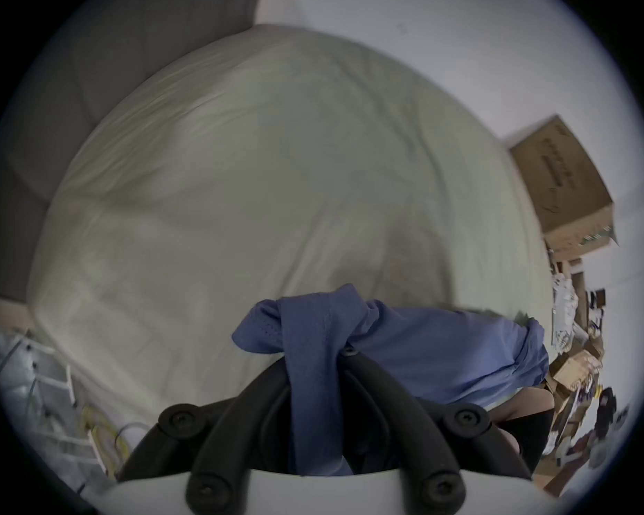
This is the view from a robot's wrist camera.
**Question:** The spot at pixel <221, 326> and the spot at pixel <472, 209>: which of them is farther from the lens?
**Answer:** The spot at pixel <472, 209>

**Question:** Check if the spot at pixel <413, 285> is closer to camera than the spot at pixel <335, 95>.
**Answer:** Yes

**Question:** Quick check: how far is the spot at pixel <413, 285> from the spot at pixel <335, 95>?
**Answer:** About 33.6 cm

**Question:** Which one is more in the foreground, the spot at pixel <342, 141> or the spot at pixel <406, 142>?
**Answer:** The spot at pixel <342, 141>

**Question:** What depth would a depth sensor at the camera report for the spot at pixel <468, 186>?
**Answer:** About 31.1 cm

**Question:** Between the spot at pixel <406, 142> and the spot at pixel <342, 141>, how far is it?
**Answer:** About 13.2 cm

**Question:** In the actual world, the spot at pixel <221, 326> is how far from the spot at pixel <472, 209>?
**Answer:** About 41.8 cm

